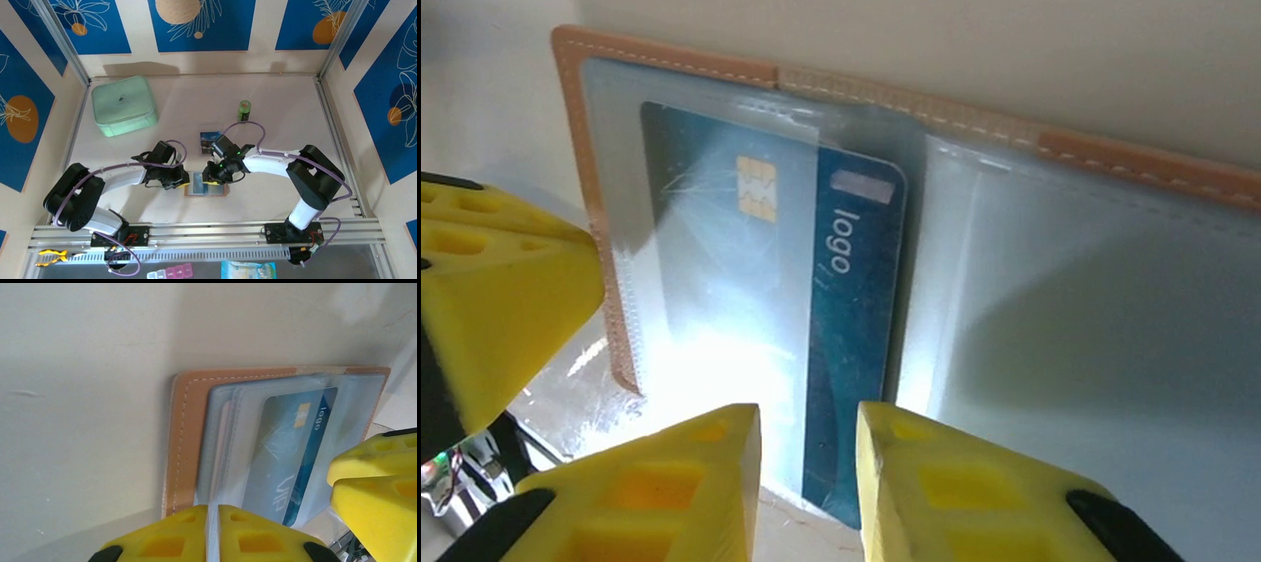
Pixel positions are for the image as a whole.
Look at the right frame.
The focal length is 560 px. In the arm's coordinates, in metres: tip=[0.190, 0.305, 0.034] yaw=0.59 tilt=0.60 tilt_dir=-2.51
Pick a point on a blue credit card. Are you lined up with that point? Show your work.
Blue credit card: at (850, 316)
Where the gripper would land if lowered vertically: (856, 378)
Error right in the image ≈ -0.002 m
Error up in the image ≈ 0.013 m
Image right, in the arm's axes = (cos(yaw), sin(yaw)) = (cos(0.59), sin(0.59)) = (0.831, 0.556)
Image up, in the arm's axes = (-sin(yaw), cos(yaw)) = (-0.556, 0.831)
Move = error right × image right + error up × image up = -0.002 × (0.831, 0.556) + 0.013 × (-0.556, 0.831) = (-0.009, 0.010) m
Target = tip + move = (0.190, 0.305) + (-0.009, 0.010) = (0.181, 0.315) m
Length of the move = √((-0.009)² + 0.010²) = 0.013 m
Lined up (within 0.02 m)? 0.013 < 0.02, so yes
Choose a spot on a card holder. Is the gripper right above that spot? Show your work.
Card holder: at (1147, 159)
Where the gripper would land if lowered vertically: (856, 378)
Error right in the image ≈ 0.035 m
Error up in the image ≈ 0.050 m
Image right, in the arm's axes = (cos(yaw), sin(yaw)) = (cos(0.59), sin(0.59)) = (0.831, 0.556)
Image up, in the arm's axes = (-sin(yaw), cos(yaw)) = (-0.556, 0.831)
Move = error right × image right + error up × image up = 0.035 × (0.831, 0.556) + 0.050 × (-0.556, 0.831) = (0.001, 0.061) m
Target = tip + move = (0.190, 0.305) + (0.001, 0.061) = (0.191, 0.366) m
Length of the move = √(0.001² + 0.061²) = 0.061 m
Lined up (within 0.02 m)? 0.061 ≥ 0.02, so no
